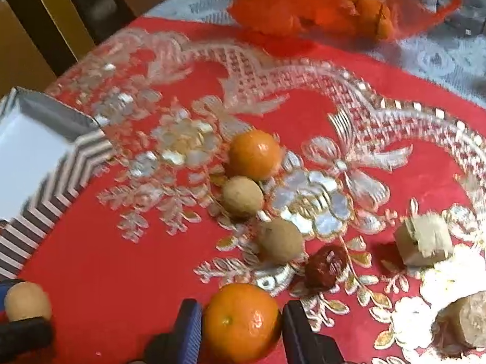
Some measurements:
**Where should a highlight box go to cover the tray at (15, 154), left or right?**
left

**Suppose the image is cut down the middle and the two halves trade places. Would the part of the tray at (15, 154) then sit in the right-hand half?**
yes

